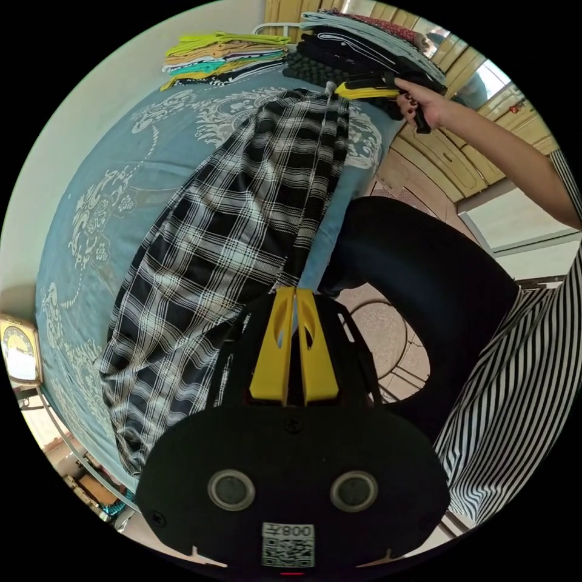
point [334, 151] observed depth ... 21.6 cm.
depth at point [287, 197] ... 20.7 cm.
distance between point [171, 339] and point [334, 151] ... 37.7 cm.
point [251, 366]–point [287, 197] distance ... 21.1 cm.
